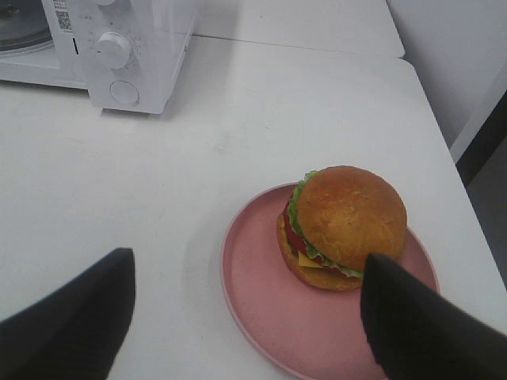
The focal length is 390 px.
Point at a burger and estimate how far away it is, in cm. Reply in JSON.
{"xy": [344, 214], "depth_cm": 32.8}
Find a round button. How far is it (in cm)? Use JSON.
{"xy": [123, 93], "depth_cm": 49.6}
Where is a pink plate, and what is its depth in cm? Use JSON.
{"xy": [306, 328], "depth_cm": 34.9}
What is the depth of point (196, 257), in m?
0.394
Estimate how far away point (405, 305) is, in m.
0.097
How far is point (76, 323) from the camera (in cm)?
7.3
